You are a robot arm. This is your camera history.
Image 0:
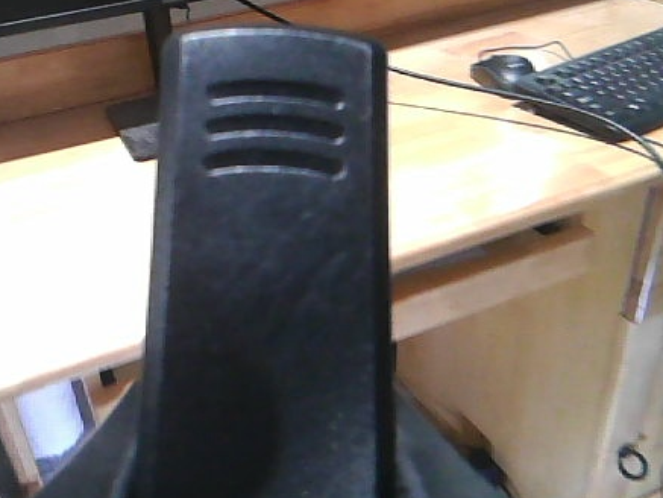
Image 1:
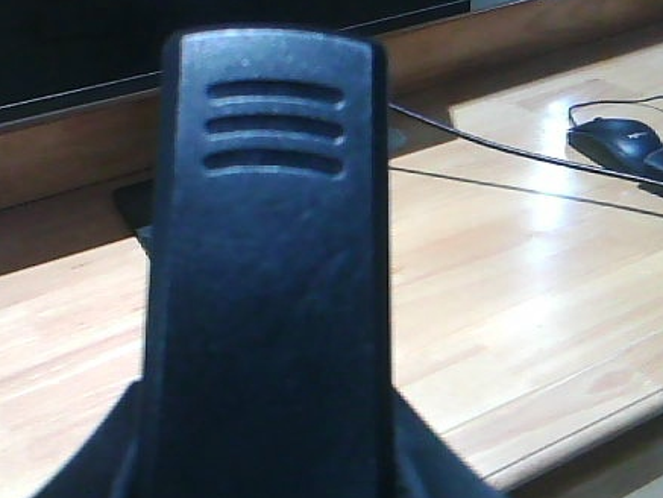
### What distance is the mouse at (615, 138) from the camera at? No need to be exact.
Roughly 78 cm.

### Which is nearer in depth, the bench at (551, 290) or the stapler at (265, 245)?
The stapler is closer to the camera.

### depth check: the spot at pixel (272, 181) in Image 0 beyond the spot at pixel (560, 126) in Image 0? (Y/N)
N

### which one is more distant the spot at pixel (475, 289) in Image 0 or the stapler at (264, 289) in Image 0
The spot at pixel (475, 289) in Image 0, by depth.

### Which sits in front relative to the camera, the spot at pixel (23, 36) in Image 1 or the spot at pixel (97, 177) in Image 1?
Closer: the spot at pixel (23, 36) in Image 1

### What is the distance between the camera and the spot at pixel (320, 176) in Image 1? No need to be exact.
The camera is 10 cm from the spot at pixel (320, 176) in Image 1.

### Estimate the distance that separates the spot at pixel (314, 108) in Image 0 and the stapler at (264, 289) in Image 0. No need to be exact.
Best guess: 3 cm.

